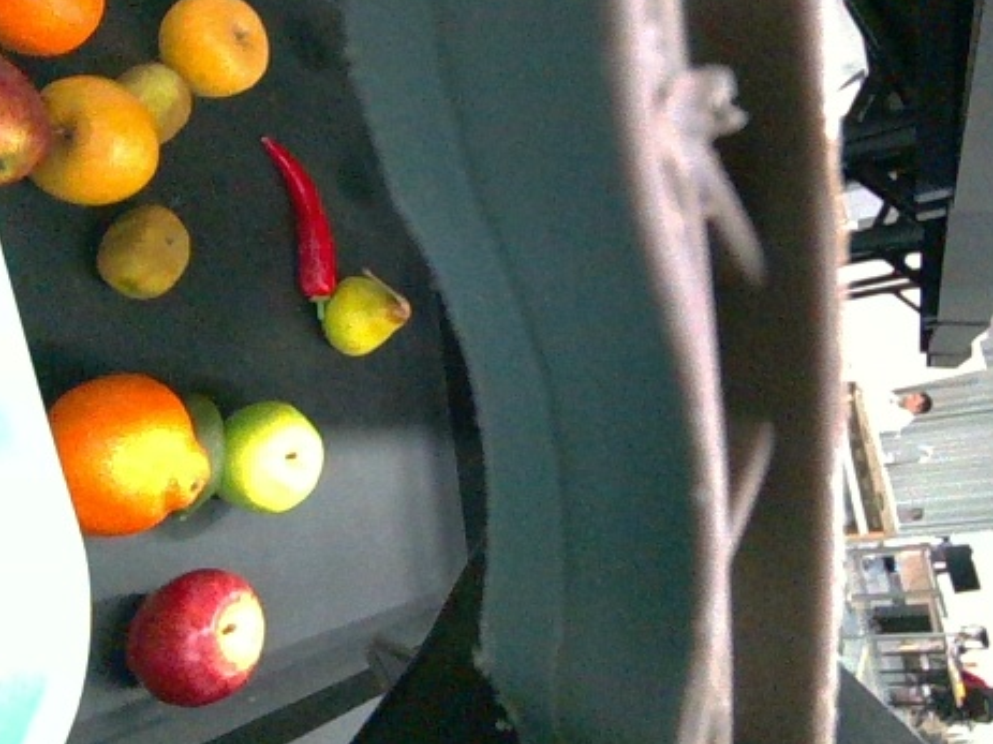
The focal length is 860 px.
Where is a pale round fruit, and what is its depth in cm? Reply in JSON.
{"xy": [168, 95], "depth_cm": 60.1}
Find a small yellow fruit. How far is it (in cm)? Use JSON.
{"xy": [363, 314], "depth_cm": 75.4}
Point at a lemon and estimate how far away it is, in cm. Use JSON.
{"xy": [144, 249], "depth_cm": 55.7}
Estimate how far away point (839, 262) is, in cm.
6.7
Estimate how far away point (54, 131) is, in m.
0.493
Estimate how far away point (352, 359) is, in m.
0.798
